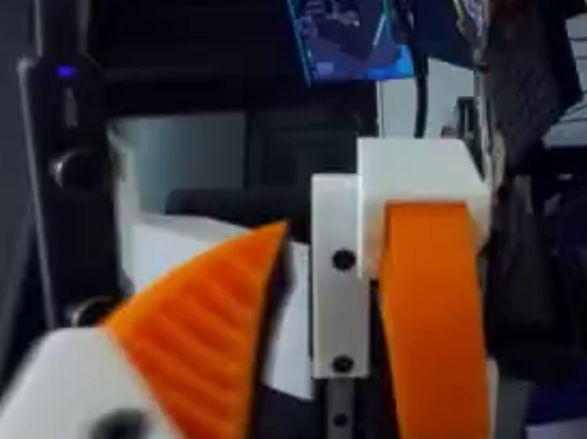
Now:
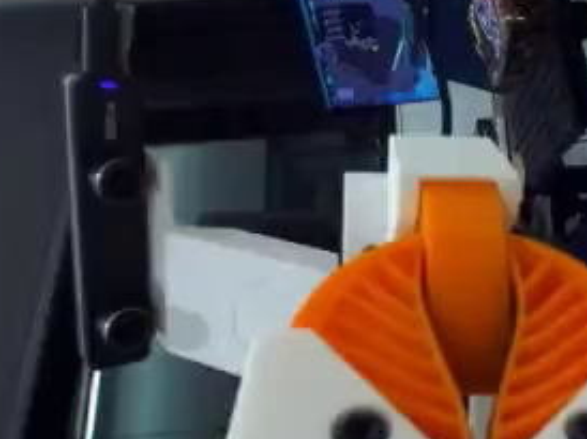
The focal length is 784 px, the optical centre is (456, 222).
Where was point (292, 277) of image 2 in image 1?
hidden
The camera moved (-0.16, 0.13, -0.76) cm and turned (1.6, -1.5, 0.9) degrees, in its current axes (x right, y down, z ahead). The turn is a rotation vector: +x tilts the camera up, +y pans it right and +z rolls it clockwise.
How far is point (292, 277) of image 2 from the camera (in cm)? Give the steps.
In image 1: hidden, so can't triangulate
Depth ≈ 30.0 cm
